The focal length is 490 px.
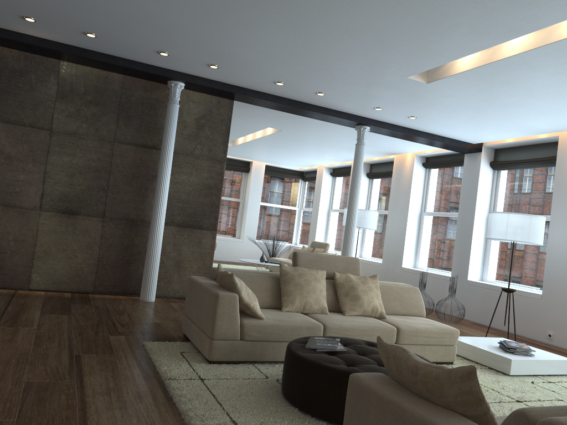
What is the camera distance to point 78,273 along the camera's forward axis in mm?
6295

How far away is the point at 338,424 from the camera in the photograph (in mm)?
2942

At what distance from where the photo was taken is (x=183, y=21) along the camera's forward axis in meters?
4.68

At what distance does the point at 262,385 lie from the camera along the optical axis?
352cm

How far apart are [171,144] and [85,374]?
369 cm

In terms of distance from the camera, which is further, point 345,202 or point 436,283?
point 345,202

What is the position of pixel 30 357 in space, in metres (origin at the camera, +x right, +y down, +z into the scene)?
(-1.83, 1.05, 3.56)

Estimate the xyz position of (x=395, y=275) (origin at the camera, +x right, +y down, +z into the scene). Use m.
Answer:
(2.33, 1.32, 10.19)

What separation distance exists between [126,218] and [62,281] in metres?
1.10

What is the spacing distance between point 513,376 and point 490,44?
122 inches

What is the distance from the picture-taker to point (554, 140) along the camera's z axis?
24.4 feet

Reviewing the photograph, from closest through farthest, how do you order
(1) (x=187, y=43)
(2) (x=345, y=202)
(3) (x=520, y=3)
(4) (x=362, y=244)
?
1. (3) (x=520, y=3)
2. (1) (x=187, y=43)
3. (4) (x=362, y=244)
4. (2) (x=345, y=202)

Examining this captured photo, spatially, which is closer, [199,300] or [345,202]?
[199,300]

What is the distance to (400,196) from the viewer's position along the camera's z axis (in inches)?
408

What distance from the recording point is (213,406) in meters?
3.01

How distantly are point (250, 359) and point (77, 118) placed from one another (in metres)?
4.04

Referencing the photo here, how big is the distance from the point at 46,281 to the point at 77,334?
215cm

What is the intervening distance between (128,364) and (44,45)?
4.01 metres

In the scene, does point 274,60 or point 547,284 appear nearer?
point 274,60

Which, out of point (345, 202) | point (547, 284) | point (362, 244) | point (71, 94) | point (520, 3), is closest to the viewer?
point (520, 3)

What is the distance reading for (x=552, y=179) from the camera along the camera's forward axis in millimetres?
7583

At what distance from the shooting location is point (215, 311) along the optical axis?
388 centimetres

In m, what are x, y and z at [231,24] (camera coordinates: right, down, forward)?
(-0.48, -1.77, 4.60)
